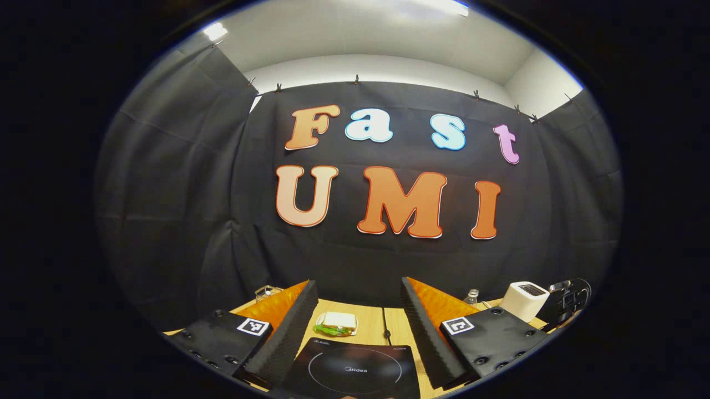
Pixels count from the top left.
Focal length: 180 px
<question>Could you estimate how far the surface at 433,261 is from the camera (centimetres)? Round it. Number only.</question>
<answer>61</answer>
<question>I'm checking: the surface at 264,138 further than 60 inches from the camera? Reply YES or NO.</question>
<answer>NO</answer>
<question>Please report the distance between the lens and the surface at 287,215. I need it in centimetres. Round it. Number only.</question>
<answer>69</answer>
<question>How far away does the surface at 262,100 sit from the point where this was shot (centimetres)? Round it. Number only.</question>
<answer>77</answer>
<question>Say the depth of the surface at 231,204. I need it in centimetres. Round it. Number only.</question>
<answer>70</answer>
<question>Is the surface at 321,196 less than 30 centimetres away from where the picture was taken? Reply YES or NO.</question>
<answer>NO</answer>
